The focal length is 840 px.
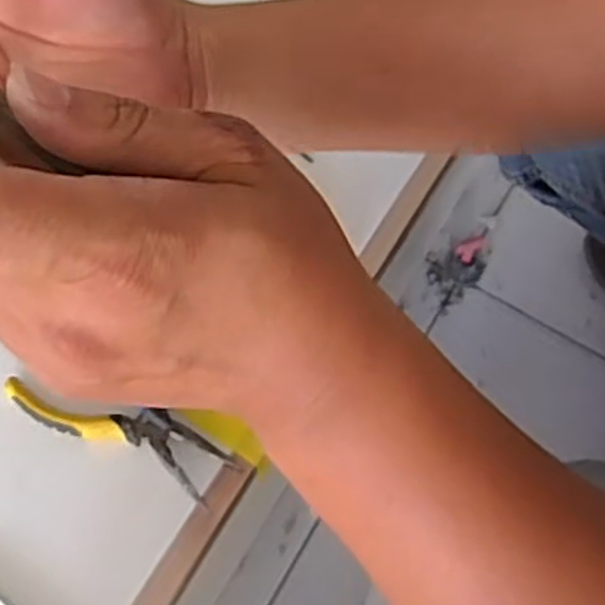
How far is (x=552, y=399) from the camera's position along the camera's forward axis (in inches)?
28.75

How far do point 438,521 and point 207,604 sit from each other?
1.635ft

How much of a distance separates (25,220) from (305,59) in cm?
17.9

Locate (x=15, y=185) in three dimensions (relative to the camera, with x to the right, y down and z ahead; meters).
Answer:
(-0.068, -0.028, 0.195)

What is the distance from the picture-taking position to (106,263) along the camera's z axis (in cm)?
20.5

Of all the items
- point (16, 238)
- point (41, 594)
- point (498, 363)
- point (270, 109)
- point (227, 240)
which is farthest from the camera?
point (498, 363)

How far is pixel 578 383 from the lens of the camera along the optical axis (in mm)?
746

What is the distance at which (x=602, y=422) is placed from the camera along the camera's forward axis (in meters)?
0.723

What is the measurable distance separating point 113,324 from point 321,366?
0.064m

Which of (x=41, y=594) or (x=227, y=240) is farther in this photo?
(x=41, y=594)

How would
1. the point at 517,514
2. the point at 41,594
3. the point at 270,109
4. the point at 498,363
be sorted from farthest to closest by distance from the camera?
1. the point at 498,363
2. the point at 41,594
3. the point at 270,109
4. the point at 517,514

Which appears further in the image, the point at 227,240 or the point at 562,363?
the point at 562,363

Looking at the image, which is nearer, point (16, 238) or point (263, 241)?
point (16, 238)

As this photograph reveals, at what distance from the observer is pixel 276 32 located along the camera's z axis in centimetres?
34.3

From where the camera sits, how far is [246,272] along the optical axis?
0.226 m

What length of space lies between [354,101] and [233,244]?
0.148 m

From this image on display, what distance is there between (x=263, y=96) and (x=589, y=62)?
13.7cm

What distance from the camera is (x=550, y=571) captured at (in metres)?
0.244

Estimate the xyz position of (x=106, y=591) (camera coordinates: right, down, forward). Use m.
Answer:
(-0.117, 0.165, 0.535)

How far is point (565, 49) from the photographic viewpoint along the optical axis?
344 mm

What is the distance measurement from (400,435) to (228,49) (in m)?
0.172

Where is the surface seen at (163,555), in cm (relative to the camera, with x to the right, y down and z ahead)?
(-8.4, 14.6, 54.0)

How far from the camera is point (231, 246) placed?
22.0 cm
